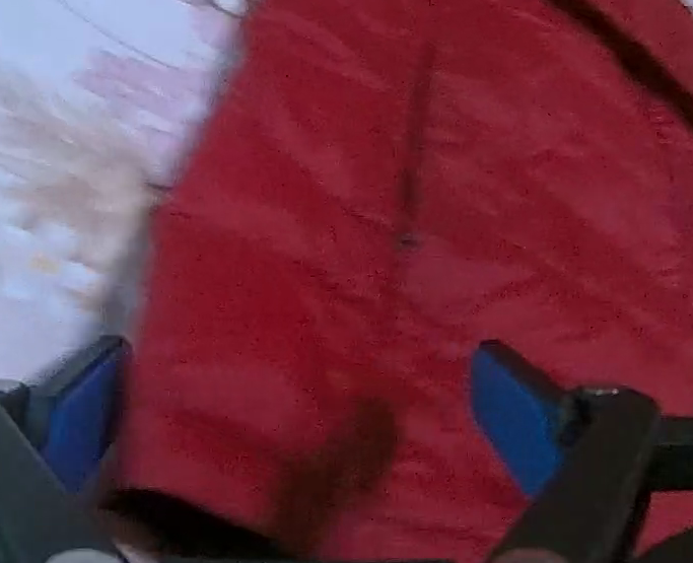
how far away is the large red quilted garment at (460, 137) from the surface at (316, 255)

0.093 m

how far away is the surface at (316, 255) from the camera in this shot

0.181 m

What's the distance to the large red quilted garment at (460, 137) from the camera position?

0.250 m

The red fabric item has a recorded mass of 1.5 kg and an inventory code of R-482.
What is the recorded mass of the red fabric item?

The recorded mass of the red fabric item is 1.5 kg.

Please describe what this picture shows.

A gripper with blue pads on its dark jaws is positioned over a wrinkled red fabric item with dark trim, which lies on a pale, floral-looking surface.

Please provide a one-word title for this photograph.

Gripper

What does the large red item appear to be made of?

Thin, wrinkled fabric

